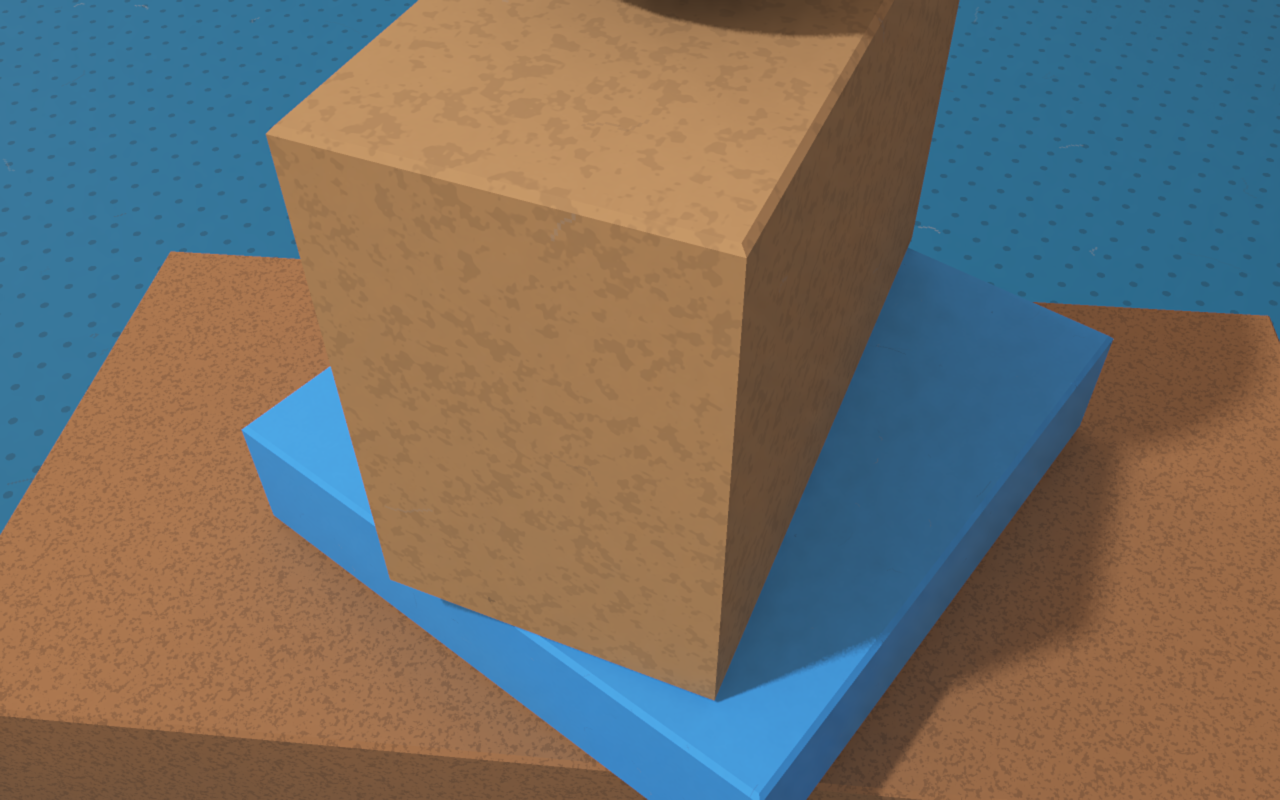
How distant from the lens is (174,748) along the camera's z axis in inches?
7.22

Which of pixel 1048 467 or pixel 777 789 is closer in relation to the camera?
pixel 777 789

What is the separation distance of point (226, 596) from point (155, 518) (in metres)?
0.024

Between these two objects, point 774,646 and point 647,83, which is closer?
point 647,83

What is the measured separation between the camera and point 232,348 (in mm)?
237

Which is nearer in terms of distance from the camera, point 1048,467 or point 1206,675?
point 1206,675

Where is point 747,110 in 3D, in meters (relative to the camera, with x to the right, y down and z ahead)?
(0.011, -0.028, 0.114)

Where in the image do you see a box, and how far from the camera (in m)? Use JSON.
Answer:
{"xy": [607, 291], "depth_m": 0.110}

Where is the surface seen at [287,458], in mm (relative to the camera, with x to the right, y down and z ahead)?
(-56, 9, 185)

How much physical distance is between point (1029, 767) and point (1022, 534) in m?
0.044

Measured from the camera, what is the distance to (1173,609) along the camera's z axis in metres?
0.192

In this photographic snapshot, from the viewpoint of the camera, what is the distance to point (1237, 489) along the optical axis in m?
0.209

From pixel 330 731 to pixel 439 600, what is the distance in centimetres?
2.6

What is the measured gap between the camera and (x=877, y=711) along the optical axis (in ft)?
0.589

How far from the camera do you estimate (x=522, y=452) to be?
0.436 ft

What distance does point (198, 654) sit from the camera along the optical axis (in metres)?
0.188

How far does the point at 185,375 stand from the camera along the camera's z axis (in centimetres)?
23.2

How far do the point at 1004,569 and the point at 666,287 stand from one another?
0.116 meters
